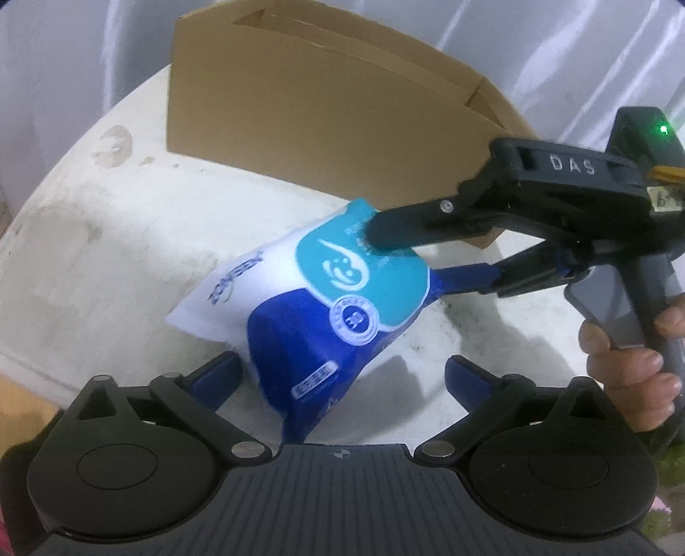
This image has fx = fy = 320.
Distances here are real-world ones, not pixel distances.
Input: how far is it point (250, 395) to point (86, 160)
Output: 22.5 centimeters.
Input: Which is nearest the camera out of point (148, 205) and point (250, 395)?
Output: Point (250, 395).
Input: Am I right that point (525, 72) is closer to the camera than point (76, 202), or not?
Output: Nope.
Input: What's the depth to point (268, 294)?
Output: 12.1 centimeters.
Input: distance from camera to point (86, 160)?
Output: 18.3 centimeters.
